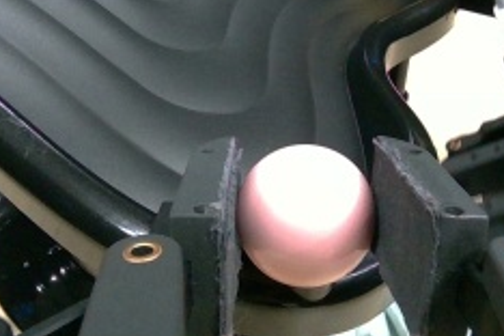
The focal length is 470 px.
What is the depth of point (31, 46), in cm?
15.7
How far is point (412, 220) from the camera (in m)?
0.079
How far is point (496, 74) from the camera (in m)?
0.399
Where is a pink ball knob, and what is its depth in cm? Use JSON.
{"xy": [304, 205], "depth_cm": 9.2}
